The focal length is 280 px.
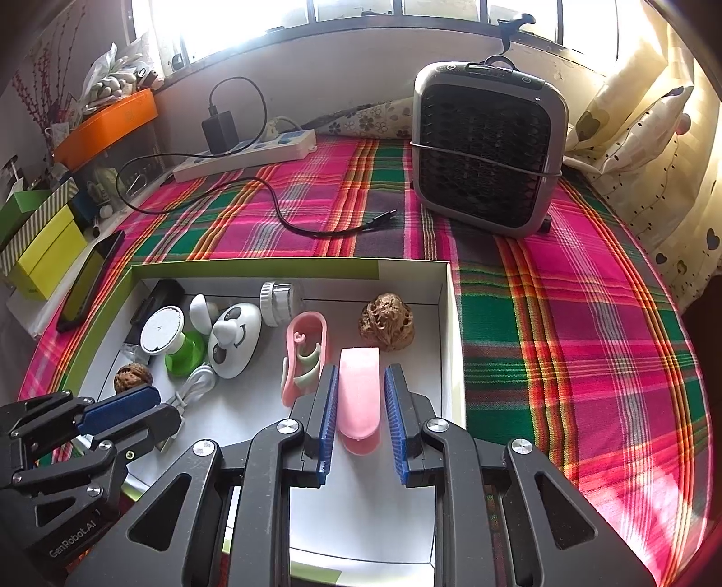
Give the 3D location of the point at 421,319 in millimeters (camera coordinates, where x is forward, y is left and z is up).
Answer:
(156, -36, -9)

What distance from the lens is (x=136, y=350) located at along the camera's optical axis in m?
0.136

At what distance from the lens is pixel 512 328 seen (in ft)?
0.489

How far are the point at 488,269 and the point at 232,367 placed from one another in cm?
17.4

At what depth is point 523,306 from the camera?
0.518 feet

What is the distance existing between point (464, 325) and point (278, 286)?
10.8cm

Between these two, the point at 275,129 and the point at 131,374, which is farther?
the point at 275,129

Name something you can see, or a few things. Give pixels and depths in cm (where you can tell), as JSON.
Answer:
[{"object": "pink holder", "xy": [305, 352], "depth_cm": 13.6}, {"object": "plaid-covered bench", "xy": [564, 325], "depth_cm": 14.5}, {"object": "pink clip", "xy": [360, 397], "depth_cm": 10.8}, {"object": "white tray", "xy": [444, 316]}, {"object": "small grey heater", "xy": [489, 154], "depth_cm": 15.8}, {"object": "power strip", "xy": [246, 155], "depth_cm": 34.2}]

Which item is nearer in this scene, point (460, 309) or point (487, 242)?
point (460, 309)

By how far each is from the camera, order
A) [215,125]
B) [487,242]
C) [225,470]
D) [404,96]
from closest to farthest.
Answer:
[225,470]
[487,242]
[215,125]
[404,96]

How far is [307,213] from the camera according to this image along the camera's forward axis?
0.802 feet

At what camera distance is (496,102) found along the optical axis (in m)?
0.128

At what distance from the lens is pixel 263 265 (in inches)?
6.06

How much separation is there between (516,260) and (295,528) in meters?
0.218

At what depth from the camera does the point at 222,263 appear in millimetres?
158

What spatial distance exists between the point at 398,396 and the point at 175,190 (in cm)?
47.1

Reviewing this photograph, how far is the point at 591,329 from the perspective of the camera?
140 mm

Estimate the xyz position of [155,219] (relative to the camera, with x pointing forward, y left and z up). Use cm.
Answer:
(29.7, 28.2, 11.6)
